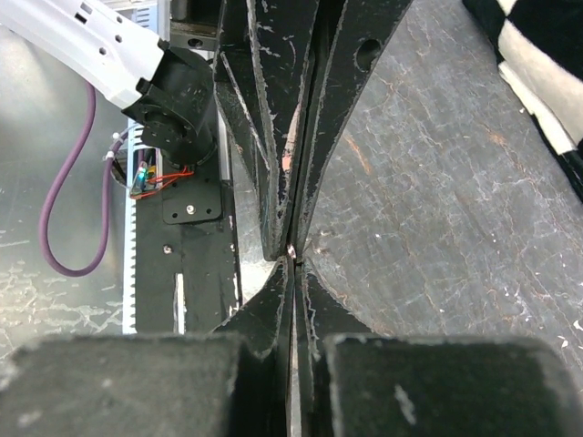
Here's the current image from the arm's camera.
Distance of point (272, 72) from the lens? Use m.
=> Approx. 0.113 metres.
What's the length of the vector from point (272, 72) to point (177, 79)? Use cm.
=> Approx. 28.4 centimetres.
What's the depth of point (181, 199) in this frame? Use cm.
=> Approx. 46.6 centimetres.
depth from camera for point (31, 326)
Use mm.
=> Approx. 432 millimetres.
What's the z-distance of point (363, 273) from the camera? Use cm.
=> Approx. 43.5 centimetres.
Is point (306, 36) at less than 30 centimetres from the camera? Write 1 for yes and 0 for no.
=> 1
